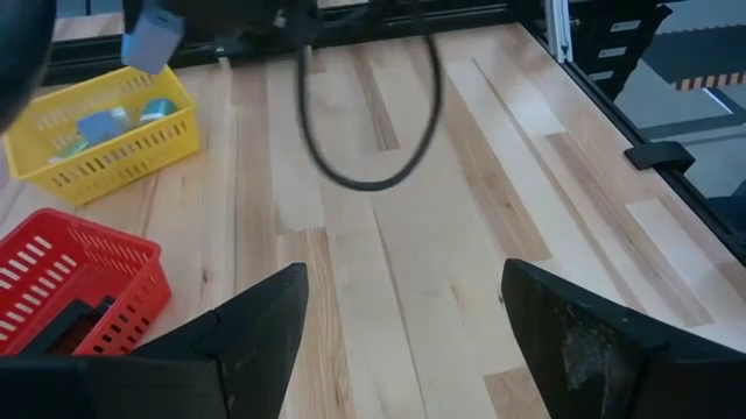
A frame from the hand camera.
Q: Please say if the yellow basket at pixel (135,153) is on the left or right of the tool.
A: Left.
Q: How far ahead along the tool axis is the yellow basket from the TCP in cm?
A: Approx. 24.6 cm.
